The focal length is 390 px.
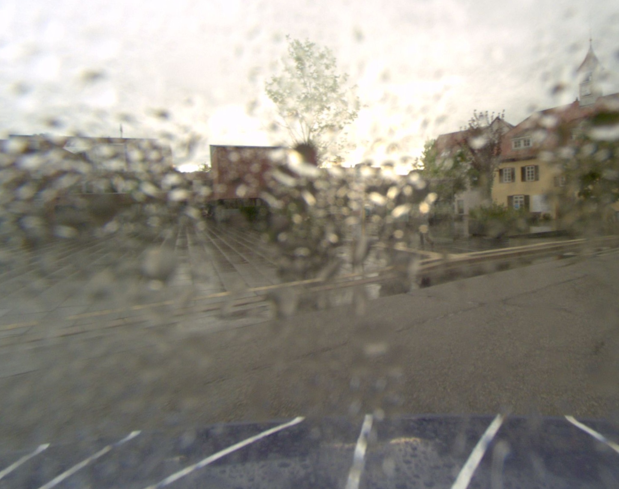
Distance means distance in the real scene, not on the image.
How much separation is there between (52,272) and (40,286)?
2.38 meters

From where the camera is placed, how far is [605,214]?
1191 inches

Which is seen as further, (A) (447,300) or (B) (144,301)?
(B) (144,301)

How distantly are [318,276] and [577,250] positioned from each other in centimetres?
1244

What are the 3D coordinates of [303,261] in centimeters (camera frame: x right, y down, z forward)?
(-7, 49, 1240)

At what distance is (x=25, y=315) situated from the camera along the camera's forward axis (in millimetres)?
7692

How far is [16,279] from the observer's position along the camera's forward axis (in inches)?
450

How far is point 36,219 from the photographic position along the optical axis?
49555 millimetres

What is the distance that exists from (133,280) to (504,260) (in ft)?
36.9

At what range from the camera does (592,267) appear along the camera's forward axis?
11181 mm

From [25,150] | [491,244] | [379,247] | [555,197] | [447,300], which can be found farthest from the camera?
[25,150]

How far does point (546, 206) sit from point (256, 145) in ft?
149

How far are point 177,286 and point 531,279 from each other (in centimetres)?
887

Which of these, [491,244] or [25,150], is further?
[25,150]

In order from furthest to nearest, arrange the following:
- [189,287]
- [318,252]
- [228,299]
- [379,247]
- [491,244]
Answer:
1. [491,244]
2. [379,247]
3. [318,252]
4. [189,287]
5. [228,299]

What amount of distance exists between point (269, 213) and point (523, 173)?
101 ft

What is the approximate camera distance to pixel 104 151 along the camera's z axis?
217 feet

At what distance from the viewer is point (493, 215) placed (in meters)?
17.0

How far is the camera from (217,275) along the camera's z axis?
11083mm

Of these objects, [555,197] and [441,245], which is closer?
[441,245]

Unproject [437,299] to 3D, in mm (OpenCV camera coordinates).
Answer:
(2764, 1162, 7994)

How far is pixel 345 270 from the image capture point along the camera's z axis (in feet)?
37.3

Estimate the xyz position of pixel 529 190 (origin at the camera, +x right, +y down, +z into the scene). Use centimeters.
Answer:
(2281, -554, 3683)
